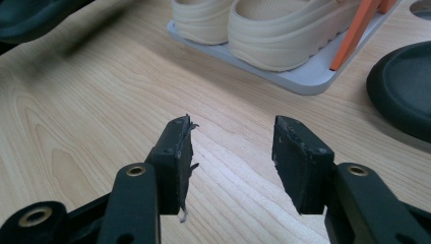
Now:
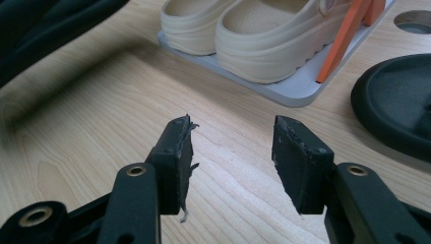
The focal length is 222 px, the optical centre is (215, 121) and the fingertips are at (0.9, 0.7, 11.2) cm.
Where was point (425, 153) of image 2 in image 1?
out of view
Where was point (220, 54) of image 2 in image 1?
[232, 41]
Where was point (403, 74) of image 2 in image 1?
[420, 61]
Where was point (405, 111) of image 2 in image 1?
[424, 97]
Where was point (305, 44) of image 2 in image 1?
[319, 31]
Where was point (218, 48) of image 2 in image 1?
[230, 35]
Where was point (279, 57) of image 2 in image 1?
[292, 44]
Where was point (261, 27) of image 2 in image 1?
[274, 14]
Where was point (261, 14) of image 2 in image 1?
[274, 2]
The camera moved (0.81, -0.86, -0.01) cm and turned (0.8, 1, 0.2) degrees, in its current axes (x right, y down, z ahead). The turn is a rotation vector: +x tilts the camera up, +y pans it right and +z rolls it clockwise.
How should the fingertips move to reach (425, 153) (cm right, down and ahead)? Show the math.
Same point in image 1: out of view, so can't triangulate
Estimated depth ~ 15.3 cm
Right of the camera ~ 14.7 cm
Down from the camera ~ 2.2 cm
From the fingertips = (right, down, depth) - fingertips = (14.7, 2.2, 15.3) - (0.9, 0.7, 11.2) = (13.8, 1.5, 4.1) cm
Is that point where the fingertips would close? no
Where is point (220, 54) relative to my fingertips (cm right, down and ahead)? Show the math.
Same point in image 1: (232, 41)
Lens distortion: small
Without the rotation = (232, 41) rotated by (-0.8, -1, -0.2) degrees = (228, 45)
Parallax in y = 45 - 54 = -9 px, too small to triangulate
Estimated depth ~ 21.9 cm
Right of the camera = (x - centre x) * depth / focal length = (220 - 215) * 21.9 / 222 = 0.5 cm
Down from the camera = (y - centre y) * depth / focal length = (54 - 121) * 21.9 / 222 = -6.6 cm
From the fingertips = (right, down, depth) - fingertips = (0.5, -6.6, 21.9) - (0.9, 0.7, 11.2) = (-0.4, -7.3, 10.7) cm
Is that point where the fingertips would close? no
